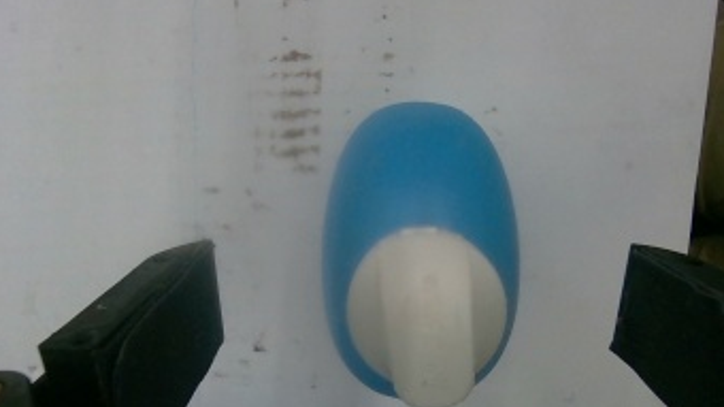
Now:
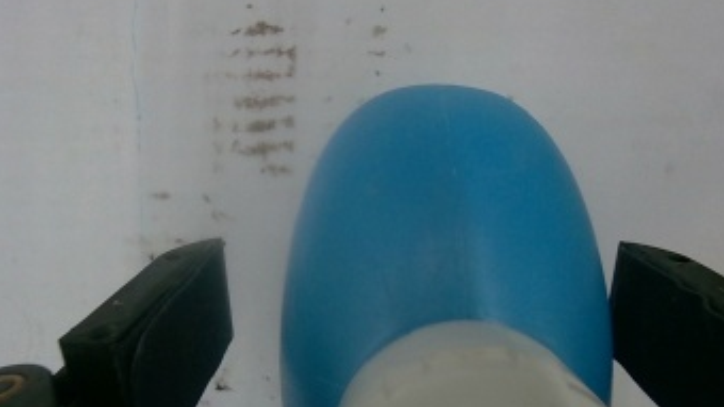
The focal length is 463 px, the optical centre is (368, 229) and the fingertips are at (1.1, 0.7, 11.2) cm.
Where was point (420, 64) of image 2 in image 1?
[421, 83]
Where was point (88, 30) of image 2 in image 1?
[158, 59]
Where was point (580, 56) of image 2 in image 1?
[549, 75]
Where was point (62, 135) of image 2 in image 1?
[135, 142]
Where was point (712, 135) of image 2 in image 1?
[663, 137]
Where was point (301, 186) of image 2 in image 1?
[326, 181]
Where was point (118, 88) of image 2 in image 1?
[180, 104]
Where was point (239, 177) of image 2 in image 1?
[275, 175]
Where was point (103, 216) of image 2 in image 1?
[165, 207]
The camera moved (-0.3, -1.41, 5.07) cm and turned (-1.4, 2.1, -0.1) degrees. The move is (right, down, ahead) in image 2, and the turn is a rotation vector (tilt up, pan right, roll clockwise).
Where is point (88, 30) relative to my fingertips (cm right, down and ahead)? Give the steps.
In image 1: (158, 59)
Lens distortion: small
Corrected for the turn = (158, 59) rotated by (1.4, -2.1, 0.1) degrees = (135, 43)
Shift in x = 135 - 88 = 47 px
Pixels from centre = 135 - 368 = -233 px
Depth = (focal length * move right - pixels from centre * move ahead) / shift = (463 * (-0.3) - (-233) * 5.07) / 47 = (-138.9 - (-1181.31)) / 47 = 1042.41 / 47 = 22.2 cm
Right of the camera ~ -13.7 cm
Down from the camera ~ -9.6 cm
From the fingertips = (right, down, depth) - fingertips = (-13.7, -9.6, 22.2) - (1.1, 0.7, 11.2) = (-14.8, -10.3, 11.0) cm
If I closed now, would that point be between the fingertips? no
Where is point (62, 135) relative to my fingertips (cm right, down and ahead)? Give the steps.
In image 1: (135, 142)
Lens distortion: small
Corrected for the turn = (135, 142) rotated by (1.4, -2.1, 0.1) degrees = (112, 128)
Shift in x = 112 - 62 = 50 px
Pixels from centre = 112 - 368 = -256 px
Depth = (focal length * move right - pixels from centre * move ahead) / shift = (463 * (-0.3) - (-256) * 5.07) / 50 = (-138.9 - (-1297.92)) / 50 = 1159.02 / 50 = 23.2 cm
Right of the camera ~ -15.5 cm
Down from the camera ~ -4.8 cm
From the fingertips = (right, down, depth) - fingertips = (-15.5, -4.8, 23.2) - (1.1, 0.7, 11.2) = (-16.6, -5.5, 12.0) cm
If I closed now, would that point be between the fingertips? no
